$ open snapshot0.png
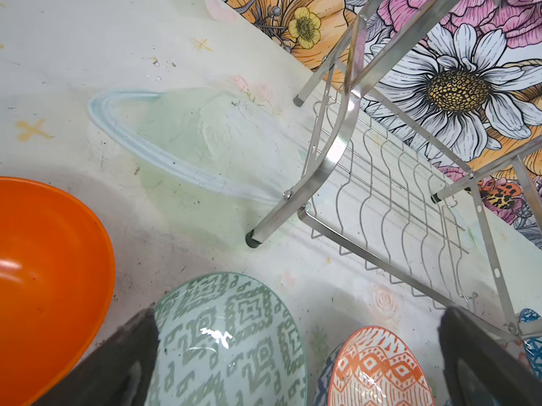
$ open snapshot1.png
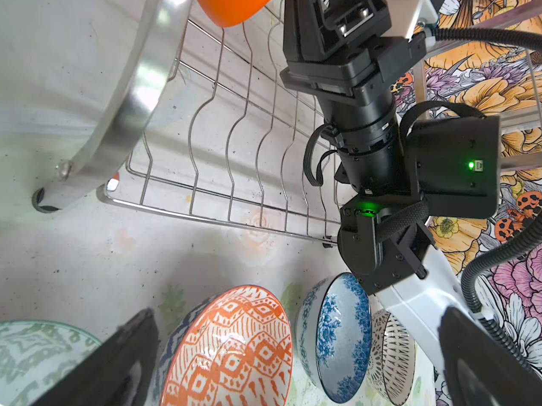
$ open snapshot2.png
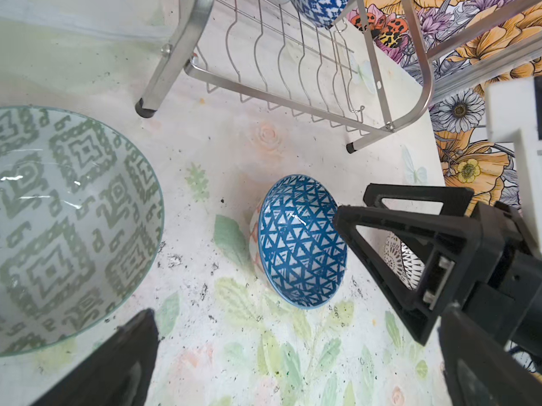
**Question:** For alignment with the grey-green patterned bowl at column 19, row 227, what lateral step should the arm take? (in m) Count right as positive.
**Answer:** -0.171

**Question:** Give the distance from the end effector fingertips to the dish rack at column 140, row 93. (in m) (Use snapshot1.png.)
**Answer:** 0.092

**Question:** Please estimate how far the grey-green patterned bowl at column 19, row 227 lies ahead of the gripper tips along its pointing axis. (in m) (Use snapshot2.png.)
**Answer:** 0.083

